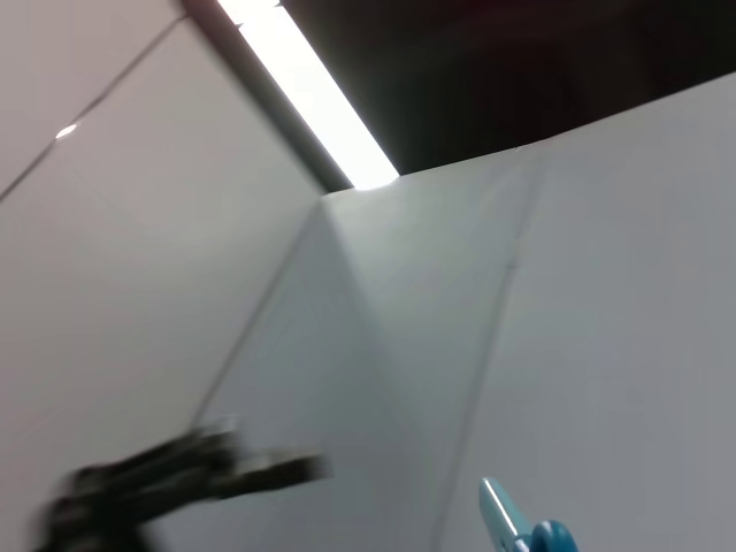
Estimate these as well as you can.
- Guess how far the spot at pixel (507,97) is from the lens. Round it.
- 216 centimetres
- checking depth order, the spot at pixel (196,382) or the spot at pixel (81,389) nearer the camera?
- The spot at pixel (81,389)
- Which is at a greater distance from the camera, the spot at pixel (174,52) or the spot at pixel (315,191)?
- The spot at pixel (315,191)
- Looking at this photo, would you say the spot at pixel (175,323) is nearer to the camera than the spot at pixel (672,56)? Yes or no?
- Yes
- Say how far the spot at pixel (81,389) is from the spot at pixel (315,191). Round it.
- 54 centimetres
